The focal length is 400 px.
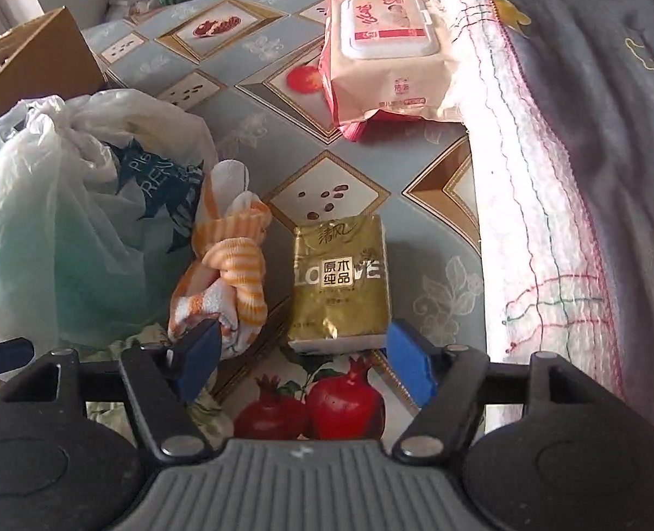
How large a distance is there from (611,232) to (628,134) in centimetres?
11.5

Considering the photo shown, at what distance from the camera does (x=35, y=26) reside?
335mm

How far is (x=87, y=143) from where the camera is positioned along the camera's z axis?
221mm

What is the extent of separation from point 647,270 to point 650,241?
0.077ft

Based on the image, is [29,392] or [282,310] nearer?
[29,392]

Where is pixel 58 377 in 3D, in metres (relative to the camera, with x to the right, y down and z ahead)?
(-0.055, 0.025, 0.069)

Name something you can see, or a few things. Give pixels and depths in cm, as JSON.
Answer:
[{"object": "wipes pack", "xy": [383, 47], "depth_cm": 28.7}, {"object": "white bag", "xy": [79, 204], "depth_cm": 20.1}, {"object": "gold tissue pack", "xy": [339, 279], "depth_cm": 21.9}]

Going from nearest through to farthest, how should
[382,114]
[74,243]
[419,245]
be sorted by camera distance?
[74,243], [419,245], [382,114]

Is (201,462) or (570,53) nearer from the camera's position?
(201,462)

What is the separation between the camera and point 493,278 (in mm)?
210

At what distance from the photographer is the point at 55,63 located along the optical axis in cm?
32.9

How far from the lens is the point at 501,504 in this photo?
1.82 inches

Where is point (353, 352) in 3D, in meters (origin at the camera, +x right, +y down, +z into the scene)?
(0.015, 0.049, 0.226)

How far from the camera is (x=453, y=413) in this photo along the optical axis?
0.221 ft

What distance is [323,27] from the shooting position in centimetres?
41.1

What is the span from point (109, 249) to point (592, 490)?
0.24 m

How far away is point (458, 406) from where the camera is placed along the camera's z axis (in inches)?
2.74

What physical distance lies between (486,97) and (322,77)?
134 millimetres
